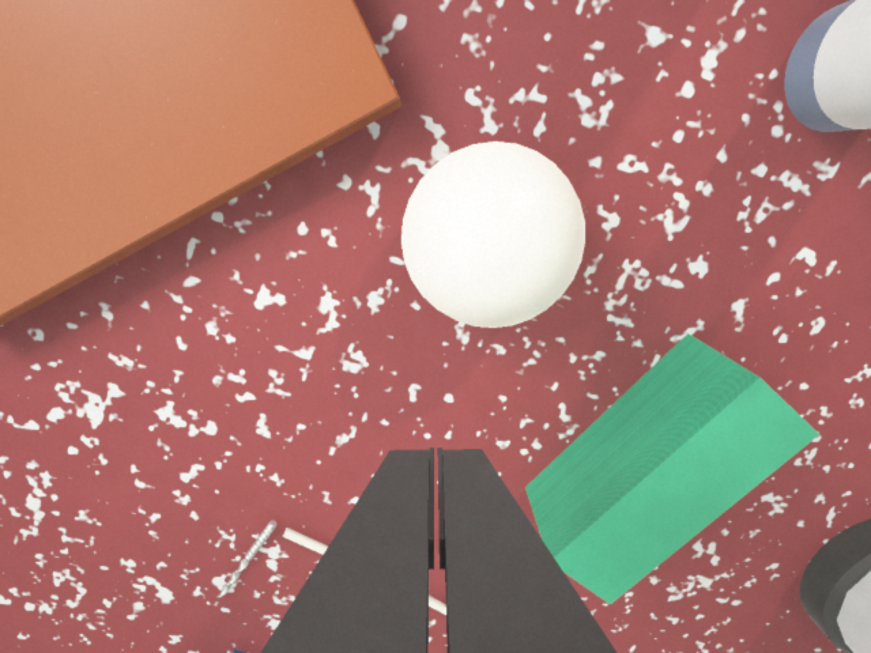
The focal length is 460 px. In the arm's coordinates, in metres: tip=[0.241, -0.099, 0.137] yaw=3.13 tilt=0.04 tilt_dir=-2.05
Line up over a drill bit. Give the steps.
Drill bit: at (249, 555)
Going straight down, the gripper lands at: (429, 305)
Offset right in the picture ≈ -0.101 m
Offset up in the picture ≈ -0.139 m
Picture right, in the arm's axes = (cos(yaw), sin(yaw)) = (cos(3.13), sin(3.13)) = (-1.000, 0.012)
Picture up, in the arm's axes = (-sin(yaw), cos(yaw)) = (-0.012, -1.000)
Move = offset right · picture right + offset up · picture up = -0.101 · (-1.000, 0.012) + (-0.139) · (-0.012, -1.000) = (0.103, 0.138) m
Goal = tip + move = (0.241, -0.099) + (0.103, 0.138) = (0.344, 0.039) m
Length of the move = √(0.103² + 0.138²) = 0.172 m
Already lined up (within 0.02 m)? 0.172 ≥ 0.02, so no
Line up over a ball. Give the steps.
Ball: at (493, 234)
Going straight down, the gripper lands at: (429, 305)
Offset right in the picture ≈ 0.019 m
Offset up in the picture ≈ 0.040 m
Picture right, in the arm's axes = (cos(yaw), sin(yaw)) = (cos(3.13), sin(3.13)) = (-1.000, 0.012)
Picture up, in the arm's axes = (-sin(yaw), cos(yaw)) = (-0.012, -1.000)
Move = offset right · picture right + offset up · picture up = 0.019 · (-1.000, 0.012) + 0.040 · (-0.012, -1.000) = (-0.019, -0.040) m
Goal = tip + move = (0.241, -0.099) + (-0.019, -0.040) = (0.222, -0.139) m
Length of the move = √((-0.019)² + (-0.040)²) = 0.044 m
Already lined up (within 0.02 m)? 0.044 ≥ 0.02, so no
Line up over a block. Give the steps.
Block: at (662, 467)
Going straight down, the gripper lands at: (429, 305)
Offset right in the picture ≈ 0.092 m
Offset up in the picture ≈ -0.056 m
Picture right, in the arm's axes = (cos(yaw), sin(yaw)) = (cos(3.13), sin(3.13)) = (-1.000, 0.012)
Picture up, in the arm's axes = (-sin(yaw), cos(yaw)) = (-0.012, -1.000)
Move = offset right · picture right + offset up · picture up = 0.092 · (-1.000, 0.012) + (-0.056) · (-0.012, -1.000) = (-0.091, 0.057) m
Goal = tip + move = (0.241, -0.099) + (-0.091, 0.057) = (0.150, -0.042) m
Length of the move = √((-0.091)² + 0.057²) = 0.107 m
Already lined up (within 0.02 m)? 0.107 ≥ 0.02, so no
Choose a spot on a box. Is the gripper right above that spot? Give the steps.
Box: at (159, 120)
Going straight down, the gripper lands at: (429, 305)
Offset right in the picture ≈ -0.096 m
Offset up in the picture ≈ 0.078 m
Picture right, in the arm's axes = (cos(yaw), sin(yaw)) = (cos(3.13), sin(3.13)) = (-1.000, 0.012)
Picture up, in the arm's axes = (-sin(yaw), cos(yaw)) = (-0.012, -1.000)
Move = offset right · picture right + offset up · picture up = -0.096 · (-1.000, 0.012) + 0.078 · (-0.012, -1.000) = (0.095, -0.079) m
Goal = tip + move = (0.241, -0.099) + (0.095, -0.079) = (0.336, -0.178) m
Length of the move = √(0.095² + (-0.079)²) = 0.124 m
Lined up (within 0.02 m)? 0.124 ≥ 0.02, so no
